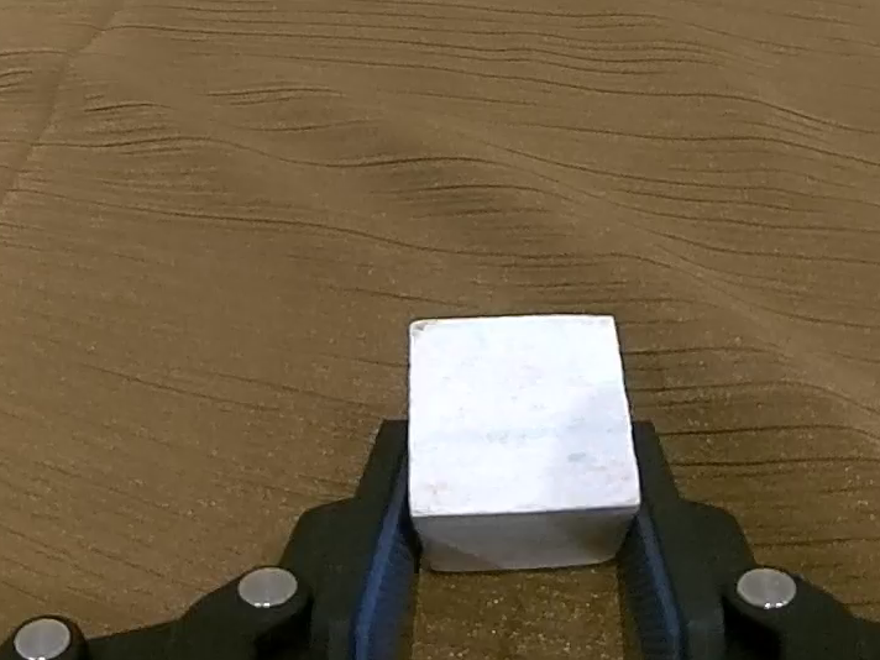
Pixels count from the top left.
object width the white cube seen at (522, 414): 3.0 centimetres.
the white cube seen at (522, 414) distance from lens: 10.0 centimetres.
